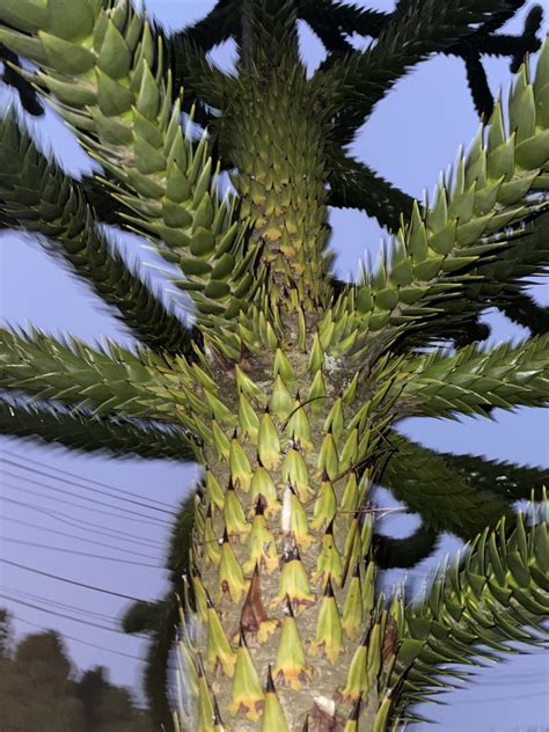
(1) Depth to the leaf spike near column 246, row 685, please.
[1] 49.9 centimetres [2] 88.1 centimetres
Solution: [1] 49.9 centimetres
(2) Looking at this photo, what's the depth of point column 405, row 305?
[1] 15.9 centimetres [2] 57.8 centimetres [3] 30.3 centimetres
Solution: [2] 57.8 centimetres
(3) I'd like the distance from the camera to point column 141, row 377.
[1] 63.9 centimetres [2] 34.9 centimetres
Solution: [1] 63.9 centimetres
(4) How much distance separates the camera from point column 317, row 465?
[1] 55.8 centimetres [2] 113.9 centimetres
Solution: [1] 55.8 centimetres
(5) Quick one: depth of point column 524, row 561?
[1] 173.7 centimetres [2] 53.5 centimetres [3] 312.7 centimetres [4] 96.4 centimetres
Solution: [2] 53.5 centimetres
